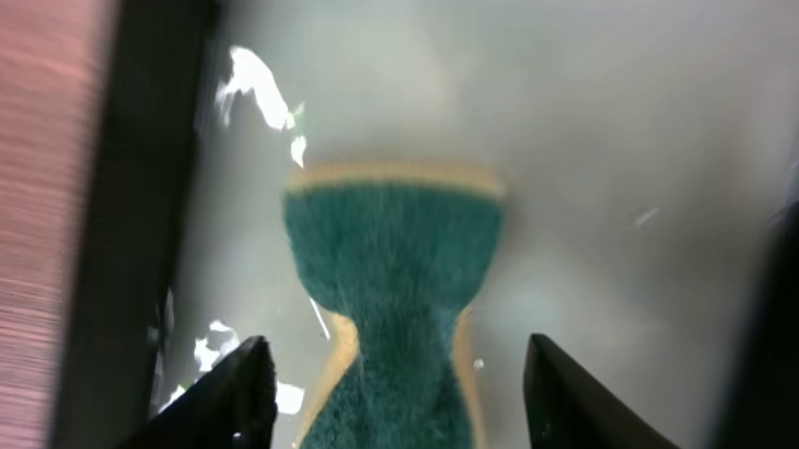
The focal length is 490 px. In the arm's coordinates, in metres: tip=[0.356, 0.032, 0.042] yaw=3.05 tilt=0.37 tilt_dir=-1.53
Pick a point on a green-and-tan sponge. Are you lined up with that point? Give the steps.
Green-and-tan sponge: pixel (391, 225)
Where the gripper would land: (402, 307)
Gap right in the image ≈ -0.004 m
Gap up in the image ≈ 0.021 m
Image right, in the arm's axes = (cos(yaw), sin(yaw)) = (cos(3.05), sin(3.05)) = (-0.996, 0.091)
Image up, in the arm's axes = (-sin(yaw), cos(yaw)) = (-0.091, -0.996)
Move = gap right × image right + gap up × image up = -0.004 × (-0.996, 0.091) + 0.021 × (-0.091, -0.996) = (0.002, -0.021) m
Goal = tip + move = (0.356, 0.032) + (0.002, -0.021) = (0.358, 0.011) m
Distance to move = √(0.002² + (-0.021)²) = 0.021 m
Lined up (within 0.02 m)? 0.021 ≥ 0.02, so no
